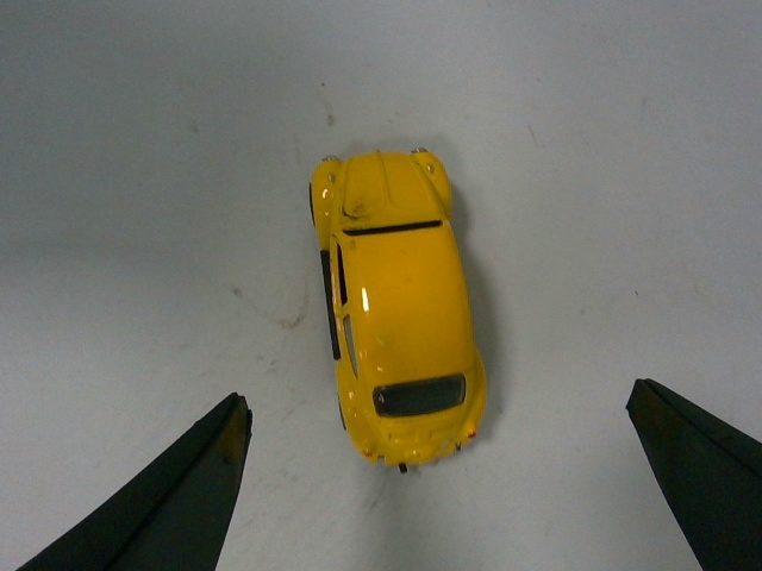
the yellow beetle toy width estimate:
1.7 inches.
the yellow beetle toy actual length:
3.9 inches.
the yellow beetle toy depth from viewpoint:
5.1 inches.
